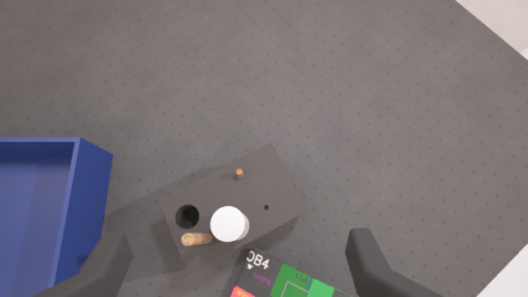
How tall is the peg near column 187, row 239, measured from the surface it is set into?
68 mm
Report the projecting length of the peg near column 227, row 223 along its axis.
52 mm
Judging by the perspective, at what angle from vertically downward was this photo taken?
16°
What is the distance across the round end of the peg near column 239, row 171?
5 mm
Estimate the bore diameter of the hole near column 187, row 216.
22 mm
